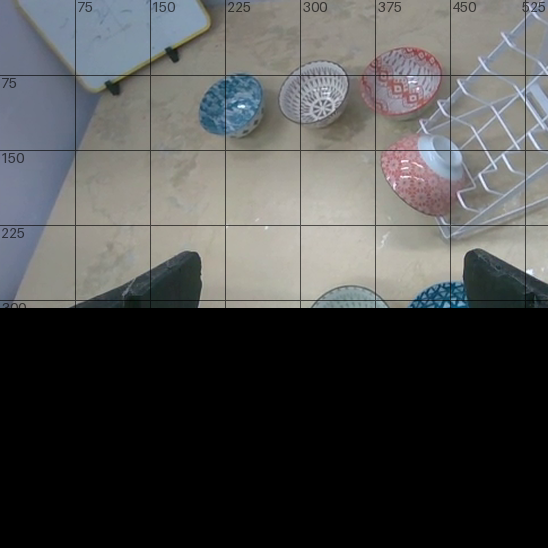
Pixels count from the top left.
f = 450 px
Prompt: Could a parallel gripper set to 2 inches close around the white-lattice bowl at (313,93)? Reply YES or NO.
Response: NO

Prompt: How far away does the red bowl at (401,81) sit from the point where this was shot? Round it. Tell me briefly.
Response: Close to 27 inches.

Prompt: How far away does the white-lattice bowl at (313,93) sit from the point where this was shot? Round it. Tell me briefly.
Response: Its depth is about 28 inches.

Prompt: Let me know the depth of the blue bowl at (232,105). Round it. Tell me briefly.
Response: The camera is 30 inches from the blue bowl at (232,105).

